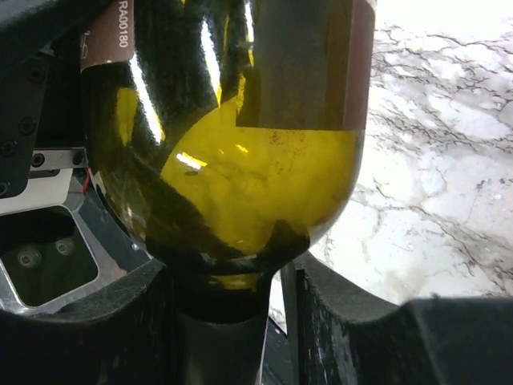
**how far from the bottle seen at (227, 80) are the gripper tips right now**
3.5in

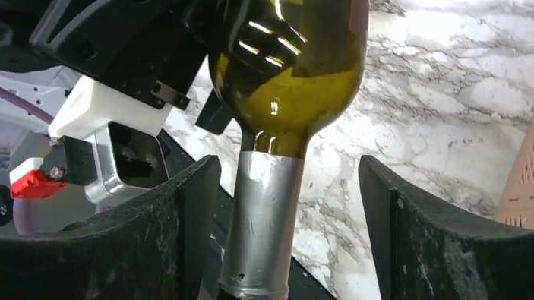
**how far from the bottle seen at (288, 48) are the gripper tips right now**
2.0in

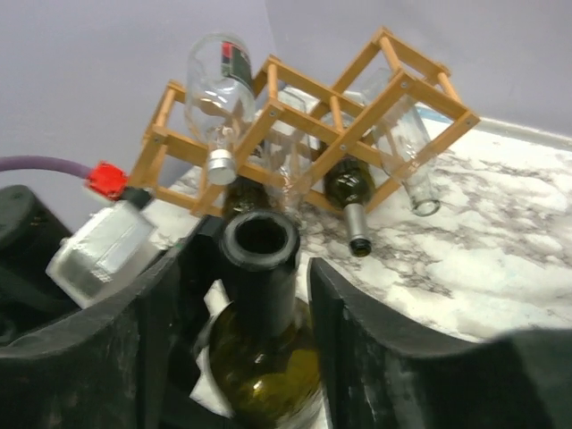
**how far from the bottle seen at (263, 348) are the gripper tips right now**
2.8in

